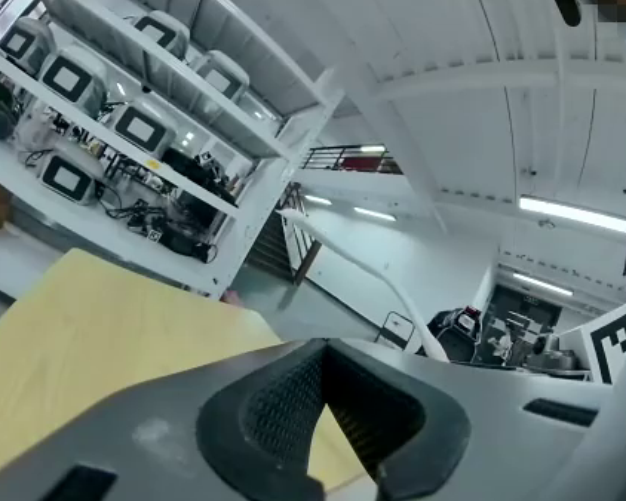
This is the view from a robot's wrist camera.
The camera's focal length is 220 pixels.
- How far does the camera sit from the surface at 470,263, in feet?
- 12.8 ft
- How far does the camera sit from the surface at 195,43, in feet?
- 3.6 ft
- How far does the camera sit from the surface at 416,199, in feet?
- 13.1 ft
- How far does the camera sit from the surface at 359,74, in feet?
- 6.0 ft
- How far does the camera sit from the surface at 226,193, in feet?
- 4.1 ft
